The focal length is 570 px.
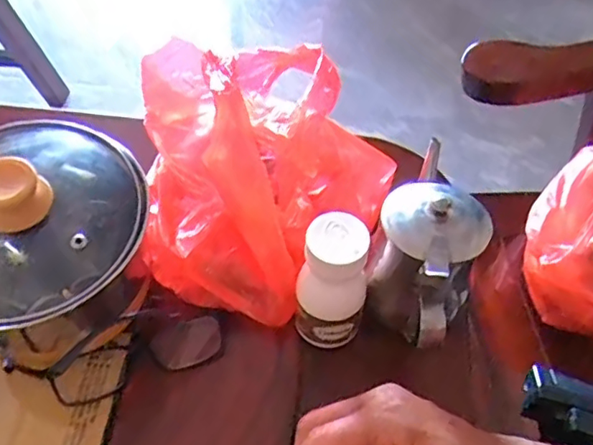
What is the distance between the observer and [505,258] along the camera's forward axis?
0.758m

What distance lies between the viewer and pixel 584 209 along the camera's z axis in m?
0.696

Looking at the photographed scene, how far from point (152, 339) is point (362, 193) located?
0.201 metres

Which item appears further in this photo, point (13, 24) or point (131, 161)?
point (13, 24)

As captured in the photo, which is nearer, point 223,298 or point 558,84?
point 223,298

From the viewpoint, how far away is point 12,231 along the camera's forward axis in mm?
371

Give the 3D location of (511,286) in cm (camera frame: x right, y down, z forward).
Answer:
(28.7, 8.5, 75.8)

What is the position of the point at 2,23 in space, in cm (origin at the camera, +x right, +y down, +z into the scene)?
(-60.6, -41.1, 117.1)

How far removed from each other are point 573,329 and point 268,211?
0.484 meters

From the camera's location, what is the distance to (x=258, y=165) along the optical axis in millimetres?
395

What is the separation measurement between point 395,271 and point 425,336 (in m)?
0.055

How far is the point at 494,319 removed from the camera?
0.741m

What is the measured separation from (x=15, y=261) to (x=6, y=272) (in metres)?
0.011

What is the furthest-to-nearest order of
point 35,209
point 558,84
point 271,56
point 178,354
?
point 558,84 > point 271,56 > point 178,354 > point 35,209

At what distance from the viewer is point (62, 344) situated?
399 millimetres

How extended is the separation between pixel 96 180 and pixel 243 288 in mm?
131

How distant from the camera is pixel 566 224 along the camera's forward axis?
2.266ft

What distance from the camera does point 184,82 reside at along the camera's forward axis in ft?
1.676

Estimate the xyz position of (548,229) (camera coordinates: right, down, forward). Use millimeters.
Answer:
(301, 8, 678)

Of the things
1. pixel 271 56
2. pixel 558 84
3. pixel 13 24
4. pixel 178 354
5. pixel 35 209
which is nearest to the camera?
pixel 35 209

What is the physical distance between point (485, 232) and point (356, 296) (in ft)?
0.314

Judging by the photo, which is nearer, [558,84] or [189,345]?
[189,345]

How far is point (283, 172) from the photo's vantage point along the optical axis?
43.1 cm
